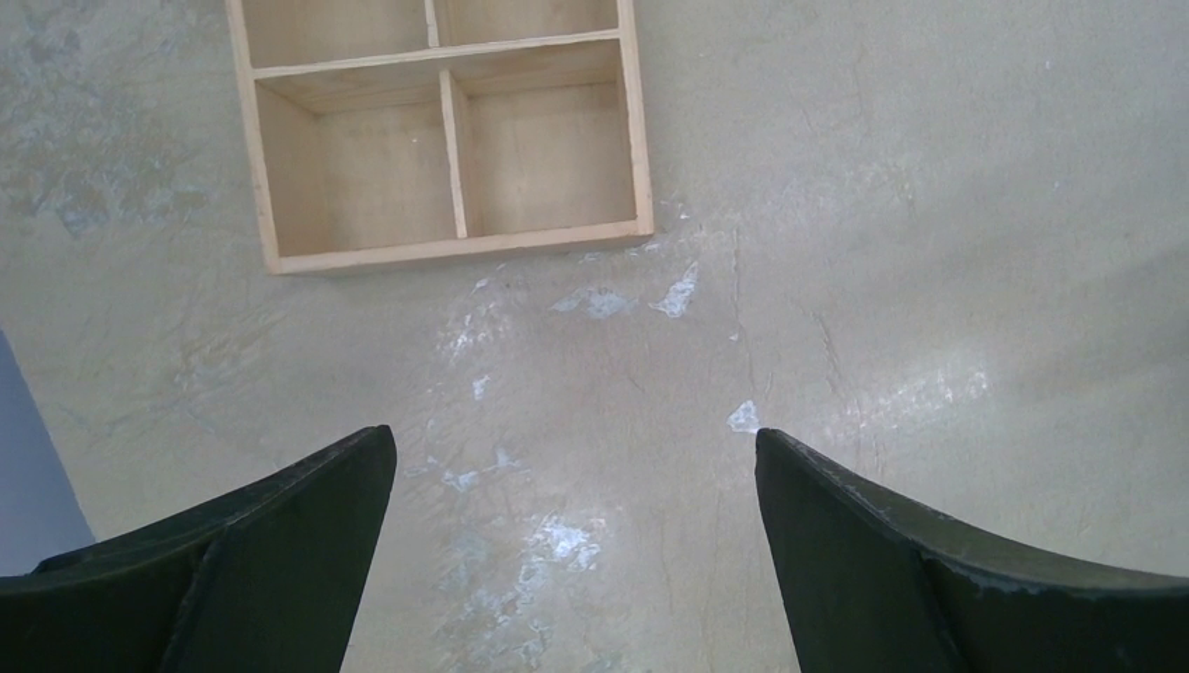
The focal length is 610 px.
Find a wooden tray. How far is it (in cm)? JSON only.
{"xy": [509, 171], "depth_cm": 29.3}
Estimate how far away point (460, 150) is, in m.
0.261
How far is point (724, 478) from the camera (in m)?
0.309
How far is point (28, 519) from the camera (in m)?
0.303
